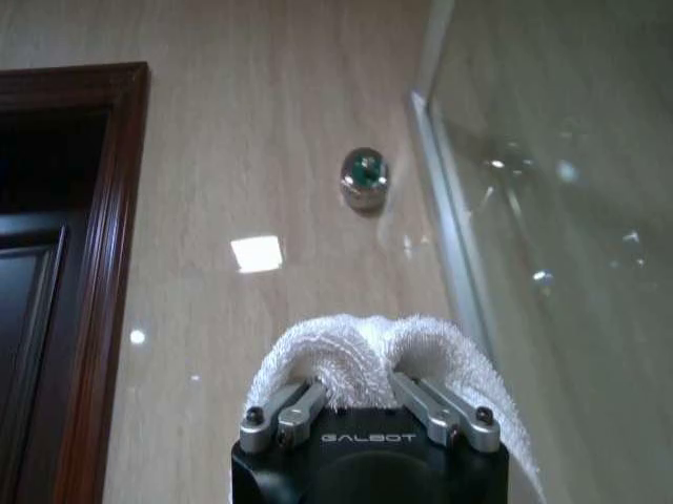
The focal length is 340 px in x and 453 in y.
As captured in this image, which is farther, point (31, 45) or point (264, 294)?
point (31, 45)

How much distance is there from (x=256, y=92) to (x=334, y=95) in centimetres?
16.5

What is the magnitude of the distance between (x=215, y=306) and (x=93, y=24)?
0.618 m

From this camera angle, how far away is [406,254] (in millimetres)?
596

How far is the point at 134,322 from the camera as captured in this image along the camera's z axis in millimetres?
543

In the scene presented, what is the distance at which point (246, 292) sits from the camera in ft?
1.847

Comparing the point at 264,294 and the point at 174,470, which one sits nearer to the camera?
the point at 174,470

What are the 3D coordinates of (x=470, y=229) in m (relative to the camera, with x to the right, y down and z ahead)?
(0.213, -0.034, 0.569)

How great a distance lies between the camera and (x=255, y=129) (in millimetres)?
681

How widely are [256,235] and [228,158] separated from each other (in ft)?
0.473

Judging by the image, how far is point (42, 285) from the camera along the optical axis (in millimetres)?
660

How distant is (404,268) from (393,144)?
0.203m

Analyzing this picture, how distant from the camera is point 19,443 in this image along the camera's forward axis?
56.9cm

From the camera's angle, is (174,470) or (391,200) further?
(391,200)

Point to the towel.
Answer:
(347, 351)

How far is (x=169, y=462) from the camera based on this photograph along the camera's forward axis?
1.568 ft

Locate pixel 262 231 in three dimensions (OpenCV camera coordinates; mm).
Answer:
(-140, -34, 603)

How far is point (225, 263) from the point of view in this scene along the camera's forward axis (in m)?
0.579
